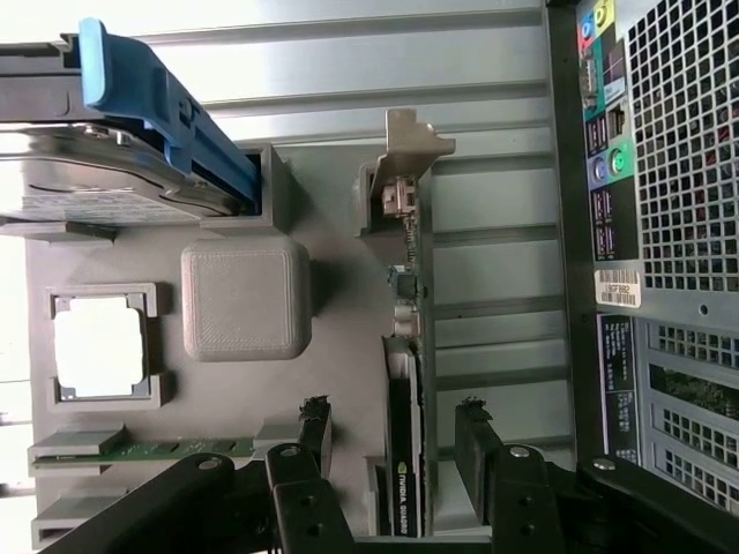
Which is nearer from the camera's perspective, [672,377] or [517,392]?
[672,377]

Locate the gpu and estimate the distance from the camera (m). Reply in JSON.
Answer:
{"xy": [403, 468], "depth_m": 0.173}

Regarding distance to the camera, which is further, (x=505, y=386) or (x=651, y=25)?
(x=505, y=386)

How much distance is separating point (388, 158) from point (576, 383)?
0.572ft

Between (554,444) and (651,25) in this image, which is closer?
(651,25)

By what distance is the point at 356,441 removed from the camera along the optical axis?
24.7 centimetres

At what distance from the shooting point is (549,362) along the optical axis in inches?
9.99

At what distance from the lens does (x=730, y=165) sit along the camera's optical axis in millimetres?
147

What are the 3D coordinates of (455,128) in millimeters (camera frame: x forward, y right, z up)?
(250, 48, 85)

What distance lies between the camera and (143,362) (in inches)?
9.07

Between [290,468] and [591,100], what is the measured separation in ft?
0.720

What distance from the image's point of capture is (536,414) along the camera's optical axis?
0.835 feet

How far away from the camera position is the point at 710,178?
0.510ft

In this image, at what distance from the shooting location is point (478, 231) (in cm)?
25.2

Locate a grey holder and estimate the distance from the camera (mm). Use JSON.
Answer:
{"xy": [341, 347], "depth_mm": 246}

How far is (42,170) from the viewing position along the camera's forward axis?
0.112 metres

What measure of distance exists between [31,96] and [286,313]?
0.070m

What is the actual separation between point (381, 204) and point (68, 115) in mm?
140

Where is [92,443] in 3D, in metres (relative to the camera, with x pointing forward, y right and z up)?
(0.223, -0.136, -0.080)
